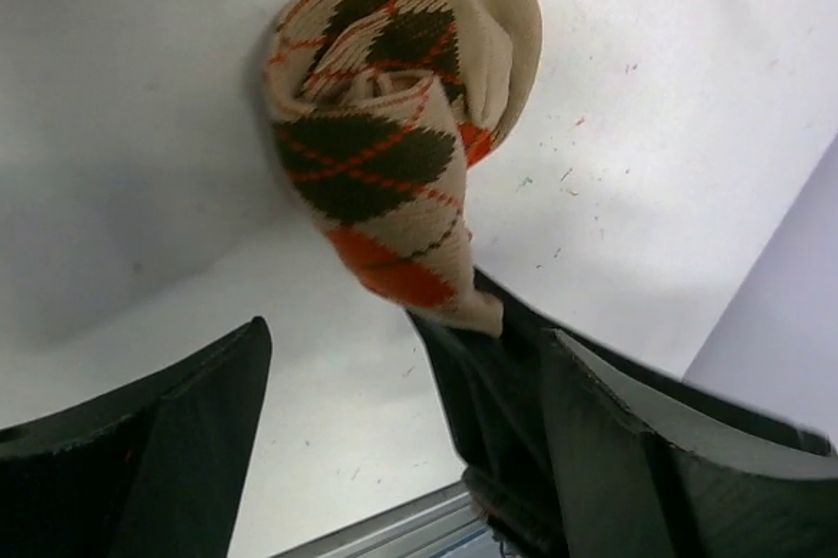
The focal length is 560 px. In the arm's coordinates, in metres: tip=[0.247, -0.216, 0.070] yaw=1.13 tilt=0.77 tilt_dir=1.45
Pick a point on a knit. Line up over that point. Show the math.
Knit: pixel (402, 60)
Spot straight below the gripper: (282, 237)
Offset right in the picture ~ 0.033 m
Offset up in the picture ~ 0.057 m
Picture right, in the arm's axes = (cos(yaw), sin(yaw)) = (cos(1.13), sin(1.13)) = (0.427, 0.904)
Picture up, in the arm's axes = (-sin(yaw), cos(yaw)) = (-0.904, 0.427)
Move = offset right * picture right + offset up * picture up = 0.033 * (0.427, 0.904) + 0.057 * (-0.904, 0.427) = (-0.037, 0.054) m
Goal = tip + move = (0.247, -0.216) + (-0.037, 0.054) = (0.210, -0.162) m
Length of the move = sqrt((-0.037)**2 + 0.054**2) = 0.065 m
Already lined up (within 0.02 m)? 0.065 >= 0.02, so no
